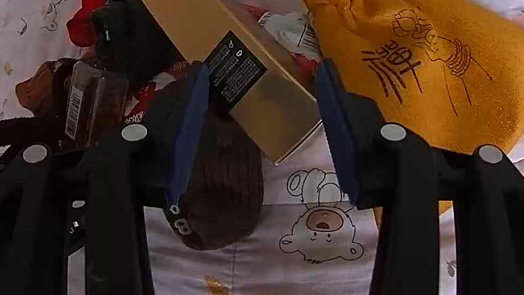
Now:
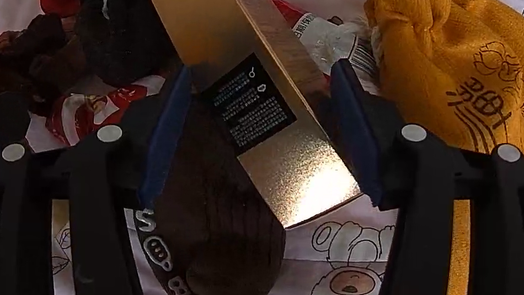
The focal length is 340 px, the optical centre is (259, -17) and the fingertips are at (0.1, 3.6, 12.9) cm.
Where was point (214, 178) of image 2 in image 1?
[206, 139]
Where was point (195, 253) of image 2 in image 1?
[195, 199]
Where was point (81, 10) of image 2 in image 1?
[97, 40]
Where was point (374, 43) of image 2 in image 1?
[312, 24]
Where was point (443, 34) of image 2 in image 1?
[362, 9]
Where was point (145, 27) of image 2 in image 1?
[146, 45]
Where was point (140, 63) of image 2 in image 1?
[148, 71]
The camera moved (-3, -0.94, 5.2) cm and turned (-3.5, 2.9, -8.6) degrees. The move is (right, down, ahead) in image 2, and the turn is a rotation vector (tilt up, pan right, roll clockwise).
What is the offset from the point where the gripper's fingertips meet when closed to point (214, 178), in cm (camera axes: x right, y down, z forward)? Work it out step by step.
In image 1: (206, 139)
Lens distortion: too large to triangulate
Depth ≈ 11.3 cm
Right of the camera ≈ -1.7 cm
Down from the camera ≈ 7.4 cm
Offset = (right, down, depth) - fingertips = (-1.7, 7.4, 11.3) - (0.1, 3.6, 12.9) = (-1.8, 3.8, -1.6) cm
Between the fingers? no
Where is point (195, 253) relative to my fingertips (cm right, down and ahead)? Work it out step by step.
In image 1: (195, 199)
Lens distortion: too large to triangulate
Depth ≈ 9.8 cm
Right of the camera ≈ -2.5 cm
Down from the camera ≈ 10.3 cm
Offset = (right, down, depth) - fingertips = (-2.5, 10.3, 9.8) - (0.1, 3.6, 12.9) = (-2.6, 6.7, -3.1) cm
Between the fingers? no
